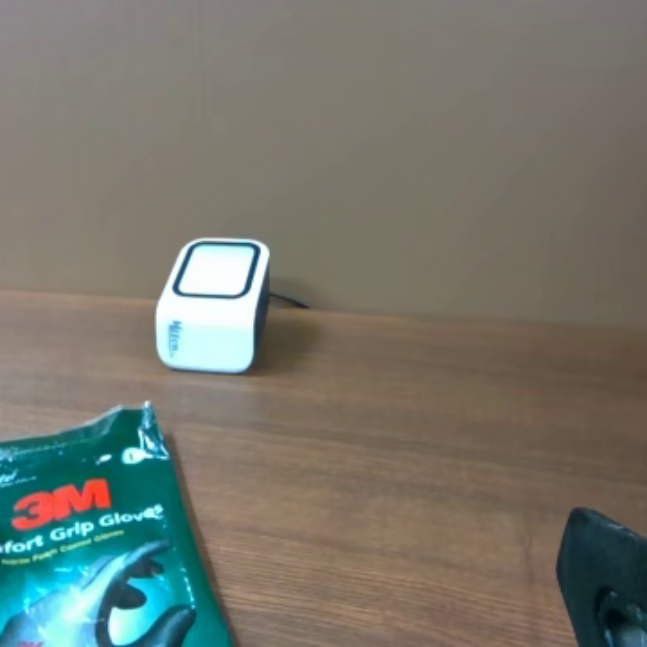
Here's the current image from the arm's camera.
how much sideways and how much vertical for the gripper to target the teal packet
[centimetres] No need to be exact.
9cm left / 17cm down
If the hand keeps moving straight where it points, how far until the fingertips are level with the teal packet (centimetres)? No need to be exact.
approximately 14cm
